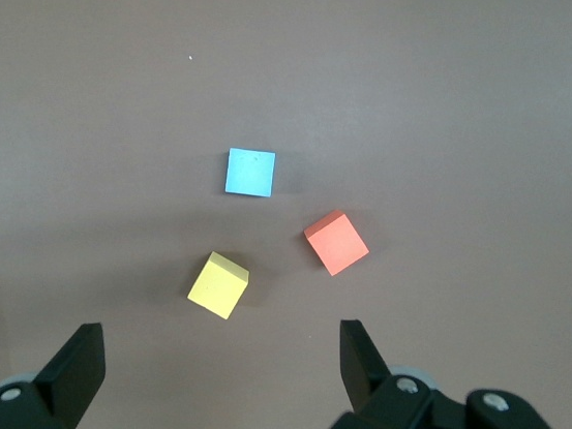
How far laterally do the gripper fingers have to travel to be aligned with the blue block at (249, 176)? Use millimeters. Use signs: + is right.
16

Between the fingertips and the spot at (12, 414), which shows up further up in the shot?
The fingertips

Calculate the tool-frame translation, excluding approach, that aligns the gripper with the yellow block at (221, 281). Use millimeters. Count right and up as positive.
-22, -117

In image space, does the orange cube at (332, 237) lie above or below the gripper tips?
Above

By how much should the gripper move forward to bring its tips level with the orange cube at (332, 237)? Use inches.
15

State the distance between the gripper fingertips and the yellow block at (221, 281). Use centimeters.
38

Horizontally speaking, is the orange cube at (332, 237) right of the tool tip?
Yes

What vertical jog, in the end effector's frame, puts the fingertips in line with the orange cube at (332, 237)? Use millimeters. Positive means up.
-58

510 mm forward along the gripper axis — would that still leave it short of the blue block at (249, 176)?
No

